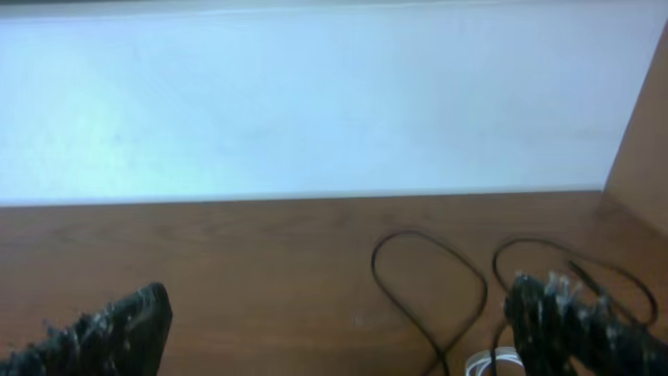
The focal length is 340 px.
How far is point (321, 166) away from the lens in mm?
682

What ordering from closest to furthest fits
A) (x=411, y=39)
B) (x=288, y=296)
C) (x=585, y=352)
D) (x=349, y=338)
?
(x=585, y=352) → (x=349, y=338) → (x=288, y=296) → (x=411, y=39)

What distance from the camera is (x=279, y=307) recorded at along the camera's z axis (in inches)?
18.55

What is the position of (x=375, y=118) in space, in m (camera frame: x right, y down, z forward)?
(0.083, -0.127, 0.634)

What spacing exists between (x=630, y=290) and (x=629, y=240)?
13.4cm

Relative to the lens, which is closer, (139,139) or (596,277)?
(596,277)

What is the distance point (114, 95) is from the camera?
23.95 inches

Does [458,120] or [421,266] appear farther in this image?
[458,120]

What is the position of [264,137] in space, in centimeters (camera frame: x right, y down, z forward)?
(-12.7, -9.4, 65.0)

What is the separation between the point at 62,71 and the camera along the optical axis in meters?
0.587

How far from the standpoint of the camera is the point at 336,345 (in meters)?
0.416

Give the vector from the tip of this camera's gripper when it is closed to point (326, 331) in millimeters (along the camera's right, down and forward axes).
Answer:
(-6, 152, 340)

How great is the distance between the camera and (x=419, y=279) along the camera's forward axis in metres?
0.508

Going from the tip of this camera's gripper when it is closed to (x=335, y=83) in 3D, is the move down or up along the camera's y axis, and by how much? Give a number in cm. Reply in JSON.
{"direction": "up", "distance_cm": 21.9}

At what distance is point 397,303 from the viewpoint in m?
0.470

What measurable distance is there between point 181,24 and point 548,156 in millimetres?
724

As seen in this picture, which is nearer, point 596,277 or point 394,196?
point 596,277

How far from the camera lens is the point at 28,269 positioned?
551 millimetres

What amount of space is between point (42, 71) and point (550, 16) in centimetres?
87.2

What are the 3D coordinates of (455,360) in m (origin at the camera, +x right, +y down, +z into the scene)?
(0.146, 0.204, 0.394)

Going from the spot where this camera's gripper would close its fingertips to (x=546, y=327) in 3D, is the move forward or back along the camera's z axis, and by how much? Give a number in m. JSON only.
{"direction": "back", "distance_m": 0.022}

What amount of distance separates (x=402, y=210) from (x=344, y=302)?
0.257 meters

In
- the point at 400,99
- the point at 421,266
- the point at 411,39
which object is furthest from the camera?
the point at 400,99

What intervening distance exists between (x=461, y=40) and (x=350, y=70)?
19.5 cm

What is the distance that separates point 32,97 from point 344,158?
58.2 centimetres

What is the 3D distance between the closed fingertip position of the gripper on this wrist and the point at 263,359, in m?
0.362

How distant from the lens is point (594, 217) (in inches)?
24.72
